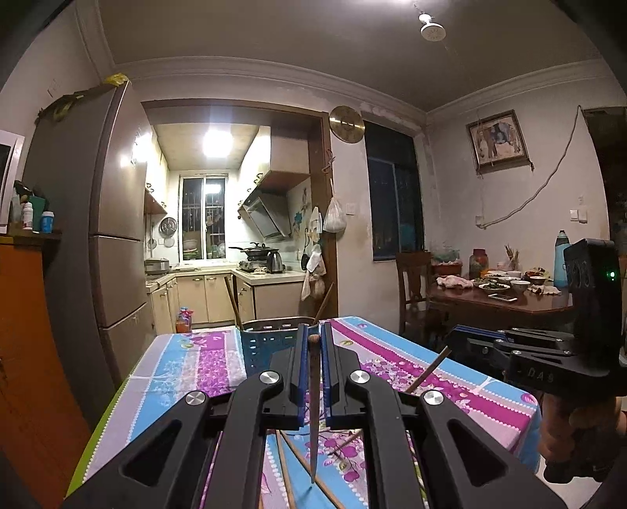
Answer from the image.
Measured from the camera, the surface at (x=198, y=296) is 294 centimetres away.
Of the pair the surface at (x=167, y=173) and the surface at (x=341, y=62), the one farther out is the surface at (x=167, y=173).
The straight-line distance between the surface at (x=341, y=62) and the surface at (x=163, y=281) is 254 centimetres.
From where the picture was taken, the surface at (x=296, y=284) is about 196 centimetres away.
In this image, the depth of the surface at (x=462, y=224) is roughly 209 centimetres.
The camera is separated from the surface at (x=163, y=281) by 201 centimetres.
